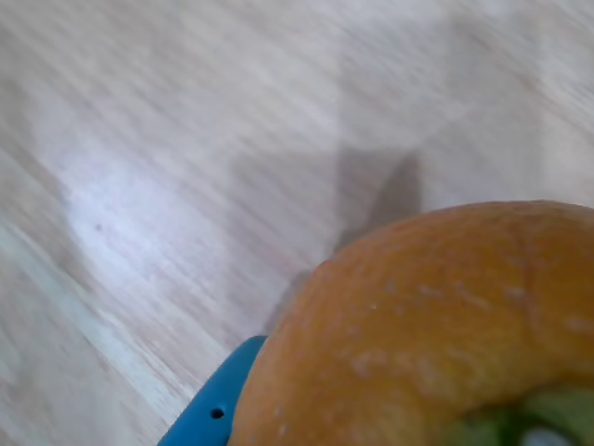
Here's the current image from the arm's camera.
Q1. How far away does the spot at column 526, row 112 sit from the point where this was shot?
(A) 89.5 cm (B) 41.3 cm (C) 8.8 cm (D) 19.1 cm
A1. D

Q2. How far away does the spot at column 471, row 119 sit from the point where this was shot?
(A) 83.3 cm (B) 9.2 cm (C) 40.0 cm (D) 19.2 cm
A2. D

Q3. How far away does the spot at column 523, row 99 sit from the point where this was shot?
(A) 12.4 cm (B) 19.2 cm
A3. B

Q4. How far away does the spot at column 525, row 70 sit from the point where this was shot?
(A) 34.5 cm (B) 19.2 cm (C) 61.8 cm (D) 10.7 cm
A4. B

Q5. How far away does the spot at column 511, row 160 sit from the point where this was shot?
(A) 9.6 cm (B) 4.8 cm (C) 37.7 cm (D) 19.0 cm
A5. D

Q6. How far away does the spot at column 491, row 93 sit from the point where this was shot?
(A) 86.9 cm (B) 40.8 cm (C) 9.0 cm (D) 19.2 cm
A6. D

